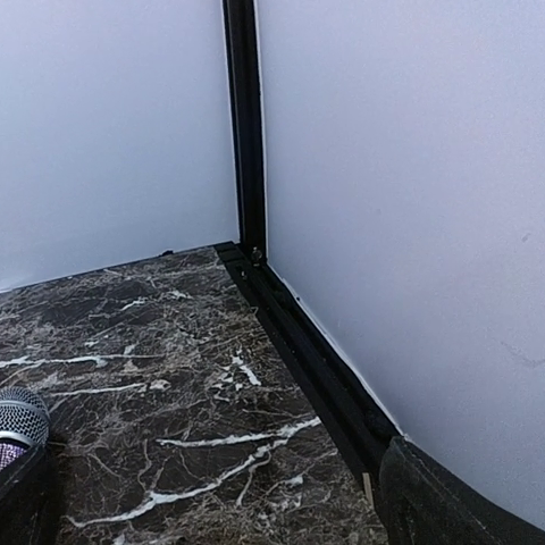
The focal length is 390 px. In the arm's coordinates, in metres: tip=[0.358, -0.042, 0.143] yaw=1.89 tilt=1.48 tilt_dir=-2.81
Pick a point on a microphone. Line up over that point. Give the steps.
Microphone: pixel (17, 414)
Spot straight below the gripper: below the image
Error right in the image: about -0.144 m
Error up in the image: about 0.091 m
Image right, in the arm's axes = (cos(yaw), sin(yaw)) = (cos(1.89), sin(1.89)) = (-0.314, 0.949)
Image up, in the arm's axes = (-sin(yaw), cos(yaw)) = (-0.949, -0.314)
Move = error right * image right + error up * image up = -0.144 * (-0.314, 0.949) + 0.091 * (-0.949, -0.314) = (-0.041, -0.165) m
Goal = tip + move = (0.358, -0.042) + (-0.041, -0.165) = (0.317, -0.207) m
Length of the move = sqrt((-0.041)^2 + (-0.165)^2) = 0.170 m
Lined up to begin with (within 0.02 m)? 0.170 >= 0.02, so no
